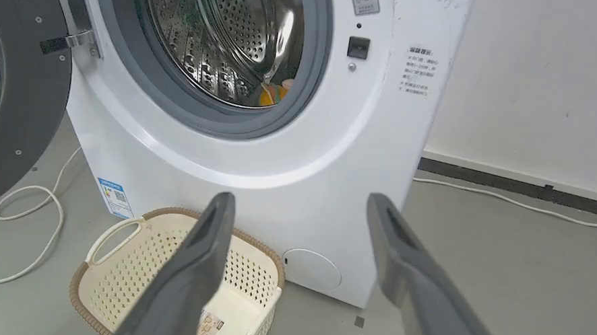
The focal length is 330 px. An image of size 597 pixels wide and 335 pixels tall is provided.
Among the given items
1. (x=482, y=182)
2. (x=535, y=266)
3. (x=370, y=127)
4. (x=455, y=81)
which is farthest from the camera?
(x=482, y=182)

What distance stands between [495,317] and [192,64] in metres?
0.84

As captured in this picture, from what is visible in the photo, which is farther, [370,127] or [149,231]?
[149,231]

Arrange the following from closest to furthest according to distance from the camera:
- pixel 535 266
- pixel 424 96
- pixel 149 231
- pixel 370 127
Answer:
pixel 424 96 → pixel 370 127 → pixel 149 231 → pixel 535 266

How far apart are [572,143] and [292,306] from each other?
2.573 ft

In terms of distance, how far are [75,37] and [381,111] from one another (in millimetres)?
450

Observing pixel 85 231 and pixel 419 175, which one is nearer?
pixel 85 231

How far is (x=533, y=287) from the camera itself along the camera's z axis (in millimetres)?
690

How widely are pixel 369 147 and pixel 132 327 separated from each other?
371 millimetres

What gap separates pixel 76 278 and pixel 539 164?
105.8cm

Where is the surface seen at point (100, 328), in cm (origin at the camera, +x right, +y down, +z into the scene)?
(-26.5, 21.6, 41.9)

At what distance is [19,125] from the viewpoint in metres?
0.45

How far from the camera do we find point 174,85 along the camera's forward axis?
21.76 inches

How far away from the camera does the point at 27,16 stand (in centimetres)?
41.9

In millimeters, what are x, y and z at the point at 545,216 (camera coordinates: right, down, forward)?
(655, 129, 866)

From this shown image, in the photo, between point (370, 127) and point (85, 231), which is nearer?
point (370, 127)

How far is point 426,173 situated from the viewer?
38.75 inches

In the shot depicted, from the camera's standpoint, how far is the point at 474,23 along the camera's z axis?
2.508 ft

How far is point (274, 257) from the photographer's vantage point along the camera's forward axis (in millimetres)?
532

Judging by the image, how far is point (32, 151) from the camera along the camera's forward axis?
47.7 cm

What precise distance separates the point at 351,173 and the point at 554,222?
738 mm

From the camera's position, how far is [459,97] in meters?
0.86

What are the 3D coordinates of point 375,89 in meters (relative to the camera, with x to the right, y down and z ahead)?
(0.087, -0.089, 0.381)
